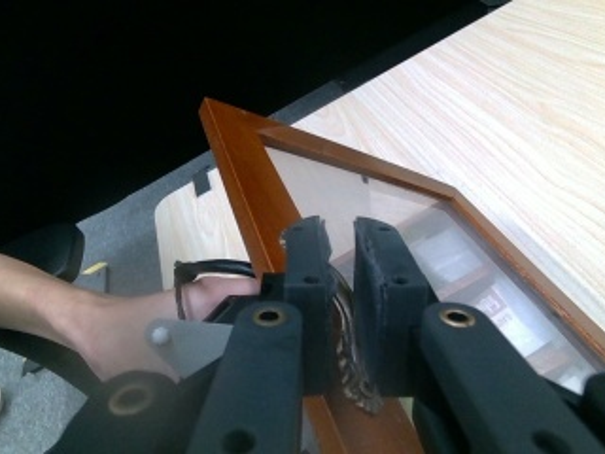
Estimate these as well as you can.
The spot at pixel (539,210) appears at a camera distance of 32.7 cm.
The distance between the camera and the spot at pixel (560,352) comes out to 22.3 cm.
The distance between the lens and the spot at pixel (89,303) is 24.7 cm.
Of the spot at pixel (4,409) and the spot at pixel (526,19), the one sitting further away is the spot at pixel (4,409).
Of the two, the spot at pixel (394,279) and the spot at pixel (227,309), the farther is the spot at pixel (227,309).
